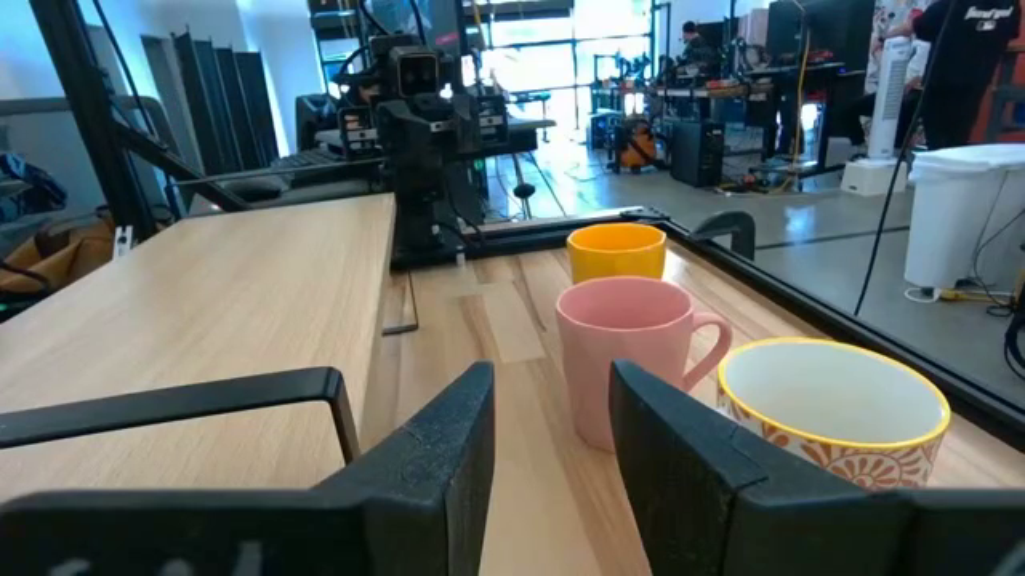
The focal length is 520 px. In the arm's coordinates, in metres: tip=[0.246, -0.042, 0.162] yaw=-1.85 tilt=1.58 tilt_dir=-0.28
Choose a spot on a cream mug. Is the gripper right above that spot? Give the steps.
Cream mug: pixel (833, 424)
Spot straight below the gripper: (559, 499)
Gap right in the picture ≈ 0.138 m
Gap up in the picture ≈ 0.110 m
Picture right, in the arm's axes = (cos(yaw), sin(yaw)) = (cos(-1.85), sin(-1.85)) = (-0.276, -0.961)
Picture up, in the arm's axes = (-sin(yaw), cos(yaw)) = (0.961, -0.276)
Move = gap right × picture right + gap up × picture up = 0.138 × (-0.276, -0.961) + 0.110 × (0.961, -0.276) = (0.068, -0.163) m
Target = tip + move = (0.246, -0.042) + (0.068, -0.163) = (0.314, -0.205) m
Length of the move = √(0.068² + (-0.163)²) = 0.177 m
Lined up (within 0.02 m)? 0.177 ≥ 0.02, so no
